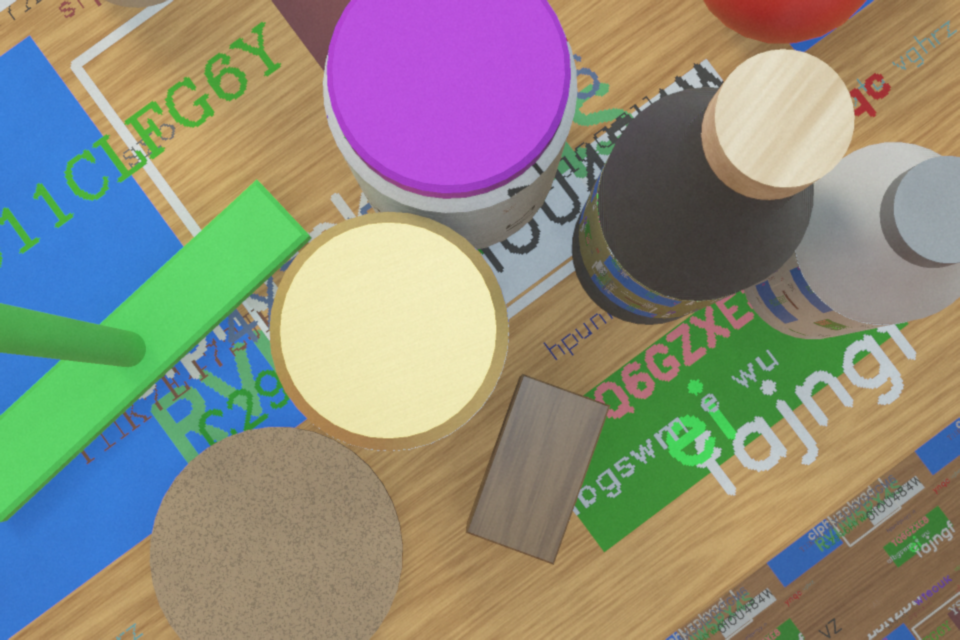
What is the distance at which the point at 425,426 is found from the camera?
1.302 ft

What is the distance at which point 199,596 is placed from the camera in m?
0.498

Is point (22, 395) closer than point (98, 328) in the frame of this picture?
No

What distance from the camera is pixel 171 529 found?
0.500 m

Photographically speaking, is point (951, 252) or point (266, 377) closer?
point (951, 252)

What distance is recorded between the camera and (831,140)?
0.920ft

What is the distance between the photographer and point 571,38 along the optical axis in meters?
0.517

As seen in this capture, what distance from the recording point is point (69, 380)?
49.6cm

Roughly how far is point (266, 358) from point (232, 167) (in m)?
0.077

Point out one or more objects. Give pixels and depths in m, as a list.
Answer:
- block [537, 468]: 0.462 m
- bottle [871, 246]: 0.383 m

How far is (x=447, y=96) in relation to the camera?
1.265 feet

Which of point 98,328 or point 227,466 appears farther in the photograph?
point 227,466

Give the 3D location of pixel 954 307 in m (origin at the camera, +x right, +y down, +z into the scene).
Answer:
(0.185, -0.005, 0.509)

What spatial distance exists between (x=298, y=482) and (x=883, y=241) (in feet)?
0.784

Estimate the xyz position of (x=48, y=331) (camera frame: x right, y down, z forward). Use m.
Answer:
(-0.127, 0.003, 0.385)

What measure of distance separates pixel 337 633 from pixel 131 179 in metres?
0.194

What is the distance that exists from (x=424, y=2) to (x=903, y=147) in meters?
0.154

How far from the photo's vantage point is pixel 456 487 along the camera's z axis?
50.5 cm
